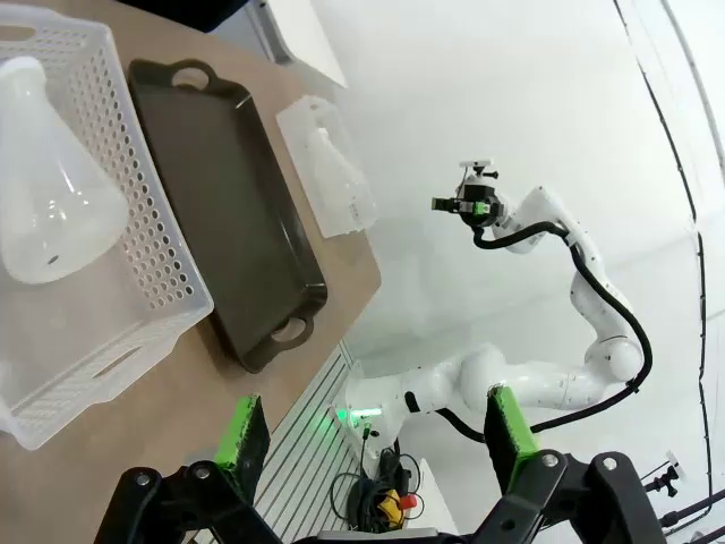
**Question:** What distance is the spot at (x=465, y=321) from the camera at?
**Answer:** It's about 186.9 centimeters away.

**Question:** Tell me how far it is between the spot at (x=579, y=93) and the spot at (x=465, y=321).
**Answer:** approx 112.9 centimeters

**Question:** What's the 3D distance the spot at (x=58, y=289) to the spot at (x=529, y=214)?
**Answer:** Just about 87.2 centimeters.

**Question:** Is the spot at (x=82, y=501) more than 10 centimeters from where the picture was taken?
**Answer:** yes

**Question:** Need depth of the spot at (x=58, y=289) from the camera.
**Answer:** Depth: 26.3 centimeters.

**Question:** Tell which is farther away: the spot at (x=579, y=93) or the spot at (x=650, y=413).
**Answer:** Farther: the spot at (x=650, y=413)

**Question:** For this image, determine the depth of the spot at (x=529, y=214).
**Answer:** Maybe 86.1 centimeters.

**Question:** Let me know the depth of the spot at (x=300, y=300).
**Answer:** Maybe 62.9 centimeters.

